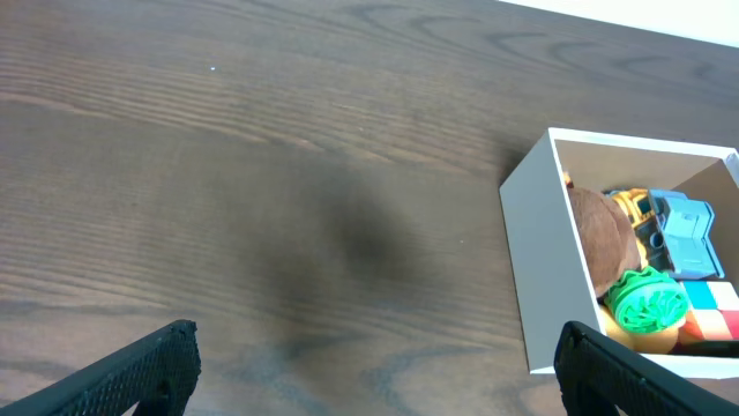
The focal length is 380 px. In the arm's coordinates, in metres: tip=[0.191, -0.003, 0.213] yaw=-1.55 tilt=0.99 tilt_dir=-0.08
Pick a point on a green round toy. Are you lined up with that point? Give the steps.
Green round toy: pixel (644, 299)
Where the gripper would land if lowered vertically: (325, 396)
Offset right in the picture ≈ 0.228 m
Offset up in the picture ≈ 0.063 m
Picture right, in the arm's axes = (cos(yaw), sin(yaw)) = (cos(-1.55), sin(-1.55)) = (0.021, -1.000)
Picture up, in the arm's axes = (-sin(yaw), cos(yaw)) = (1.000, 0.021)
Move = offset right × picture right + offset up × picture up = 0.228 × (0.021, -1.000) + 0.063 × (1.000, 0.021) = (0.068, -0.227) m
Goal = tip + move = (0.191, -0.003) + (0.068, -0.227) = (0.259, -0.230) m
Distance to move = √(0.068² + (-0.227)²) = 0.237 m
Lined up (within 0.02 m)? 0.237 ≥ 0.02, so no
